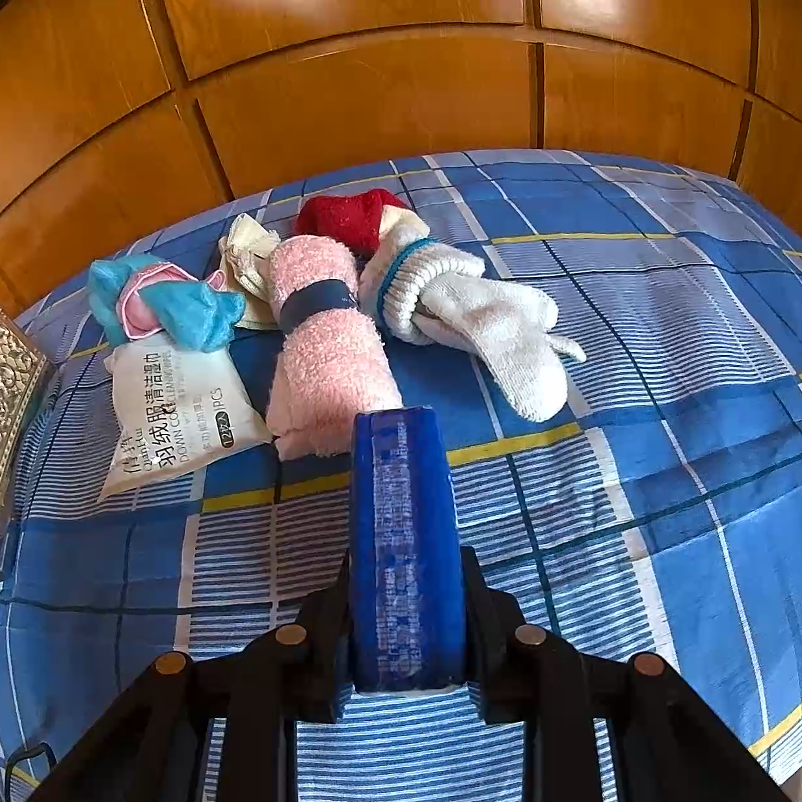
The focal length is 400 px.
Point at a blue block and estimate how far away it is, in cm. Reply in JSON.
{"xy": [402, 518], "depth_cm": 9.7}
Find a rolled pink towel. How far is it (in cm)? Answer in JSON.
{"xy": [327, 349], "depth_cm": 14.7}
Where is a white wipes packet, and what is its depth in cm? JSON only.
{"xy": [171, 414], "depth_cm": 15.4}
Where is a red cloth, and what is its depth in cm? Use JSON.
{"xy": [347, 219], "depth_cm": 22.3}
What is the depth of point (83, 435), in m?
0.193
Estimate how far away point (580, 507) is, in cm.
13.9
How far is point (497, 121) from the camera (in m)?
0.345
